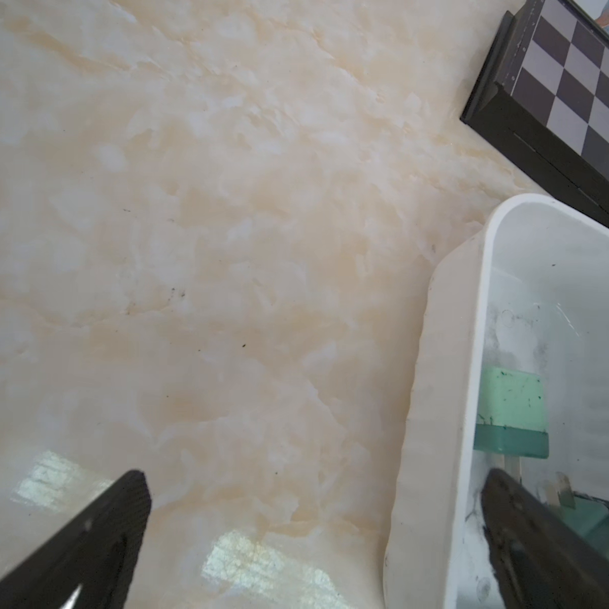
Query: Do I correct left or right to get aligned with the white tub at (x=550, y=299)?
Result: right
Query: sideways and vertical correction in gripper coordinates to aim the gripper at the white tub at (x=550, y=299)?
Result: right 17.1cm, down 2.6cm
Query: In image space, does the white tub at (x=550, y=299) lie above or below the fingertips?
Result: above
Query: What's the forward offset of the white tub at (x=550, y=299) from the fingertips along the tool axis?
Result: 16.1cm
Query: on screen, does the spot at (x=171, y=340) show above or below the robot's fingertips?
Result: above
